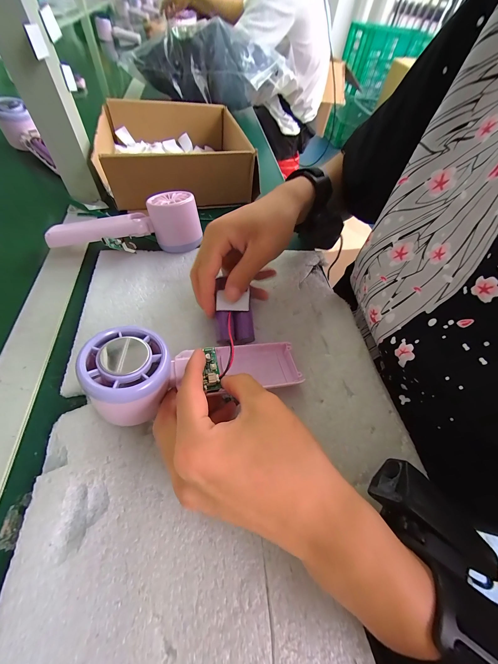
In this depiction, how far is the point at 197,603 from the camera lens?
14.1 cm

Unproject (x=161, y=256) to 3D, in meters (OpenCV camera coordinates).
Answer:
(-0.107, -0.092, 0.299)

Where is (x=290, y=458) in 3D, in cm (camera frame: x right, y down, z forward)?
(2.1, 6.5, 12.5)

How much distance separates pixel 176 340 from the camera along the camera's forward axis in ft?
0.779

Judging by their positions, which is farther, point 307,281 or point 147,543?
point 307,281

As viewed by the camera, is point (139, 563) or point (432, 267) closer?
point (139, 563)

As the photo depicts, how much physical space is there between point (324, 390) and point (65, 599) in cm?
21.4

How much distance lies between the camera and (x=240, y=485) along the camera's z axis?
12.0cm

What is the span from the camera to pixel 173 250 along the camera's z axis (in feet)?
0.975

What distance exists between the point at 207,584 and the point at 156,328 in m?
0.195

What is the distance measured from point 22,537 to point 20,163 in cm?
56.5

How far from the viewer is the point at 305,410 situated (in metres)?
0.212

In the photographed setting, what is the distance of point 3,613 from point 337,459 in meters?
0.216

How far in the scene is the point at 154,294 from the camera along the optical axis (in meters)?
0.265

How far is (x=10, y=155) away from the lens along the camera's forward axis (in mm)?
426

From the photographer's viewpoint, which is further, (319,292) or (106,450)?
(319,292)

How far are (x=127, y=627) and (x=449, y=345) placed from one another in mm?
266

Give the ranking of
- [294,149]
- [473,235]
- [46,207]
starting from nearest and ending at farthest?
1. [473,235]
2. [46,207]
3. [294,149]

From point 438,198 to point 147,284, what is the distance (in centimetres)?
27.6

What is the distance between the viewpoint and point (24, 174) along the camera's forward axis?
1.385 feet

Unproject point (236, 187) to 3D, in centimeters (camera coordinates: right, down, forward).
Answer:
(-1.9, -21.8, 36.8)

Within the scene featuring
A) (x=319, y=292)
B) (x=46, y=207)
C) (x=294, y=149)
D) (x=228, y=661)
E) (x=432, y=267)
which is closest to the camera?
(x=228, y=661)

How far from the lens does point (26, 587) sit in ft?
0.450
